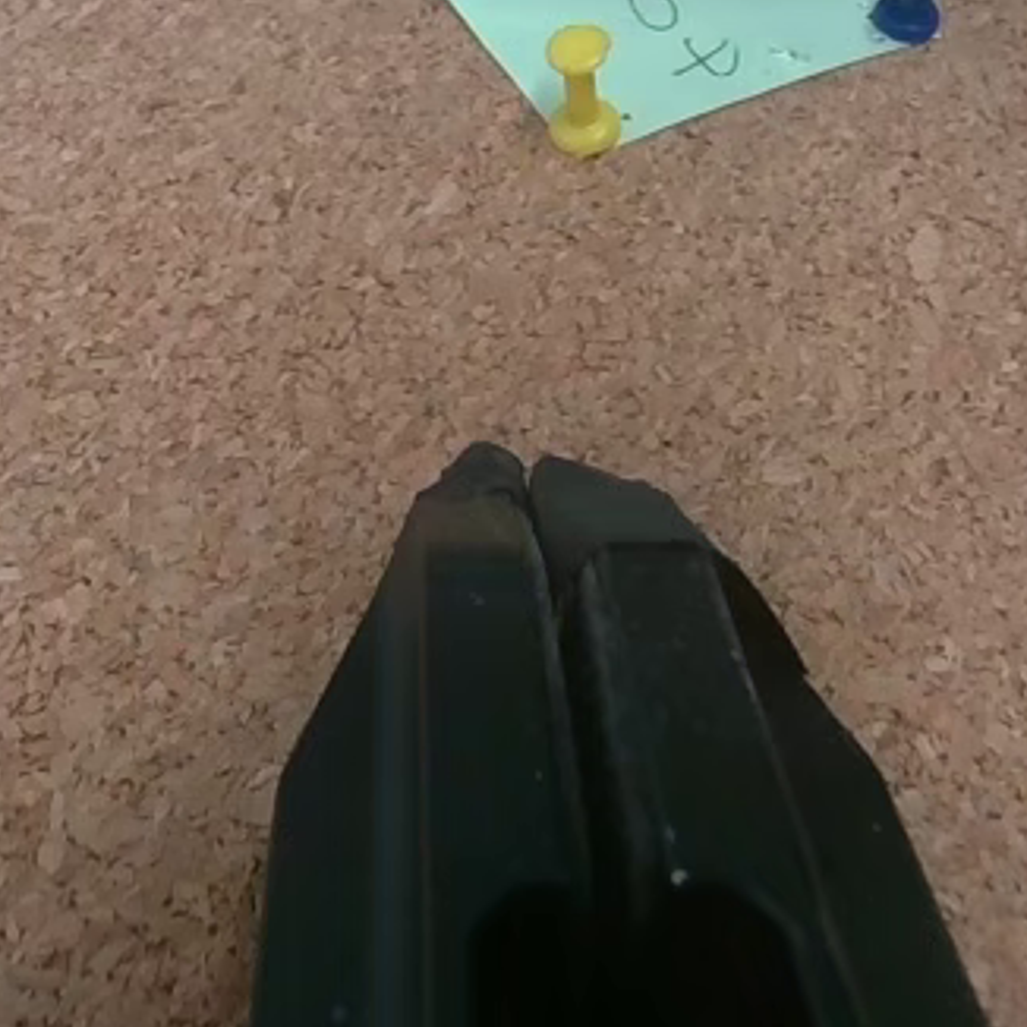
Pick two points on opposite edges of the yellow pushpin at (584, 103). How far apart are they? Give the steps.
Physical span ~ 1.4 cm
Edge pixels: (584, 26), (584, 155)
Apparent span = 155 - 26 = 129 px
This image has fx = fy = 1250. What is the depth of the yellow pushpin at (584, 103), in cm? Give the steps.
Depth = focal length * physical span / apparent span = 1250 * 1.4 / 129 = 13.6 cm
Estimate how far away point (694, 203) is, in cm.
13.1
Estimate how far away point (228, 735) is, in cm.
9.6
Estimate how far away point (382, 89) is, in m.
0.14
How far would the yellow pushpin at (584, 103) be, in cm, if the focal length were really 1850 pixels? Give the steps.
Depth = focal length * physical span / apparent span = 1850 * 1.4 / 129 = 20.1 cm
